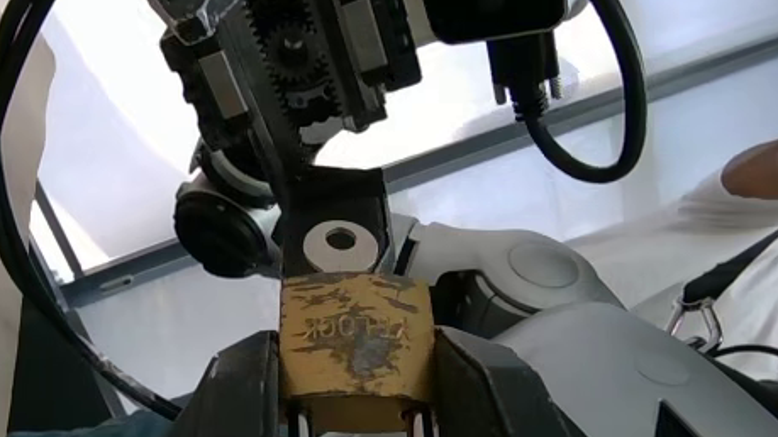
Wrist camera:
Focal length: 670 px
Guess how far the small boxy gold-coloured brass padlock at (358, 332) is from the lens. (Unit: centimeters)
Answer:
~9.6 cm
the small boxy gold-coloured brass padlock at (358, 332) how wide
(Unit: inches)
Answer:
~0.9 in
